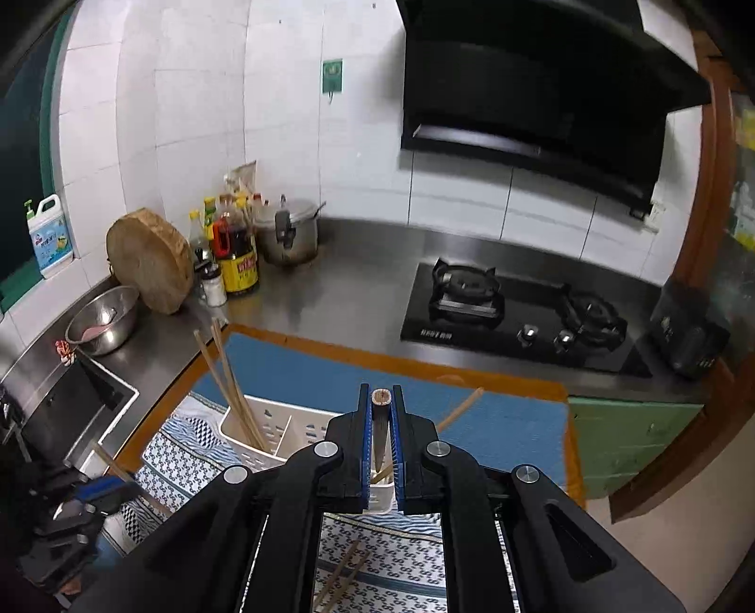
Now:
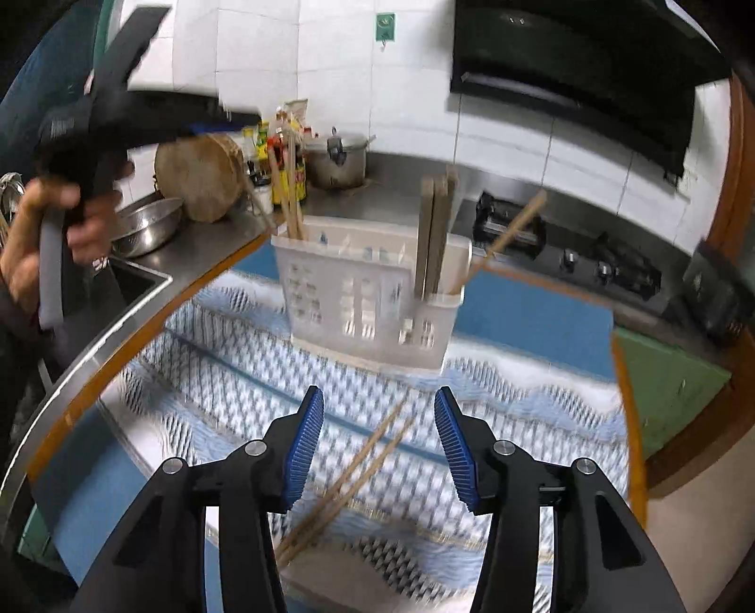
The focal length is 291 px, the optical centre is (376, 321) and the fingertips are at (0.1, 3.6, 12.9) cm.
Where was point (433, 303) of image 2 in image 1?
[375, 485]
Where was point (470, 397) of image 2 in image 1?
[415, 534]
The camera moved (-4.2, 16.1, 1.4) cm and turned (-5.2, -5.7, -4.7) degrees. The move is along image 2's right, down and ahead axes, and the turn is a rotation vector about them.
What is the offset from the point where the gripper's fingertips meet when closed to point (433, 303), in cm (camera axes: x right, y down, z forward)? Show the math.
In image 1: (375, 485)
Lens distortion: too large to triangulate
Estimated depth ≈ 26.0 cm
Right of the camera = (x - centre x) * depth / focal length = (433 - 376) * 26.0 / 291 = 5.1 cm
Down from the camera = (y - centre y) * depth / focal length = (303 - 321) * 26.0 / 291 = -1.6 cm
From the fingertips = (right, down, depth) - fingertips = (5.1, -1.6, 26.0) - (0.1, 3.6, 12.9) = (5.0, -5.2, 13.1) cm
Between the fingers? no
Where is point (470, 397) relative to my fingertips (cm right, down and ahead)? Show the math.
In image 1: (415, 534)
Lens distortion: too large to triangulate
Estimated depth ≈ 30.3 cm
Right of the camera ≈ 10.5 cm
Down from the camera ≈ 8.4 cm
From the fingertips = (right, down, depth) - fingertips = (10.5, 8.4, 30.3) - (0.1, 3.6, 12.9) = (10.4, 4.8, 17.4) cm
Between the fingers? no
